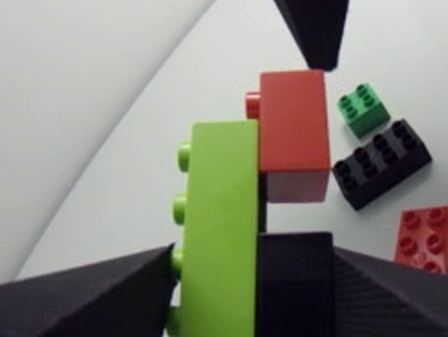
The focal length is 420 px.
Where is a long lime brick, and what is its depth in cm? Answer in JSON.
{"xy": [216, 211], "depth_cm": 10.9}
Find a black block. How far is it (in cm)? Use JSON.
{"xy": [386, 160], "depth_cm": 25.6}
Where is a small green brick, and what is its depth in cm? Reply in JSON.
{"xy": [362, 110], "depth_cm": 30.4}
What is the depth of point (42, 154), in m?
0.661
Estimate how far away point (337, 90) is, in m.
0.375
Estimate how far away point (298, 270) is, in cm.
9.9
